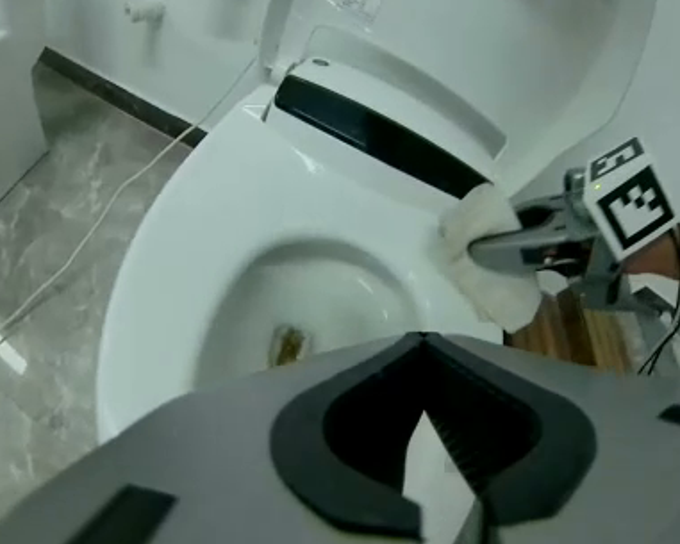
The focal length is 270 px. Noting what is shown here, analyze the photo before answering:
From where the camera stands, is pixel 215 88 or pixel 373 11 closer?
pixel 373 11

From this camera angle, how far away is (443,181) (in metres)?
0.290

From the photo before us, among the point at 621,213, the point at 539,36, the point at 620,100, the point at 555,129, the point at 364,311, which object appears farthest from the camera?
the point at 364,311

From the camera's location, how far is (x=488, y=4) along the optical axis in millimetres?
176

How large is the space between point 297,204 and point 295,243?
0.040 meters

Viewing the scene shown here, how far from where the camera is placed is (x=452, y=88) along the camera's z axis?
0.863ft

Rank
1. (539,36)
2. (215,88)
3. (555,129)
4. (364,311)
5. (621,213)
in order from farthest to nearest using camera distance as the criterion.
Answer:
(215,88), (364,311), (555,129), (539,36), (621,213)

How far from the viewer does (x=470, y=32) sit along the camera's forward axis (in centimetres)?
20.7

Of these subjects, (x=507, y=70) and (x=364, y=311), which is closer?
(x=507, y=70)

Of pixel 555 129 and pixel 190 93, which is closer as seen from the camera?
pixel 555 129

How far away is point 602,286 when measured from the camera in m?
0.183

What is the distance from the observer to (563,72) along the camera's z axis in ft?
0.650

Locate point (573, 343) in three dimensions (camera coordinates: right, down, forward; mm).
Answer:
(843, 326, 788)

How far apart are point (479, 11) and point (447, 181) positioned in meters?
0.215

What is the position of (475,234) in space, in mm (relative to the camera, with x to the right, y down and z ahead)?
(134, -34, 243)

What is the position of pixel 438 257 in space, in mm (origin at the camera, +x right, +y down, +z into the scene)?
(118, -15, 314)

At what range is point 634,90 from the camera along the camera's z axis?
0.839ft

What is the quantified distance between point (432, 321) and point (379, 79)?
0.308 metres

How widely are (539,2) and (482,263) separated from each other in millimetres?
328

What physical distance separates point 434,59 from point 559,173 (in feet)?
1.626

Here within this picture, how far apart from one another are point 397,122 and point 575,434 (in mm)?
307

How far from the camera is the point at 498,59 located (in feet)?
0.720

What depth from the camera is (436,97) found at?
278mm
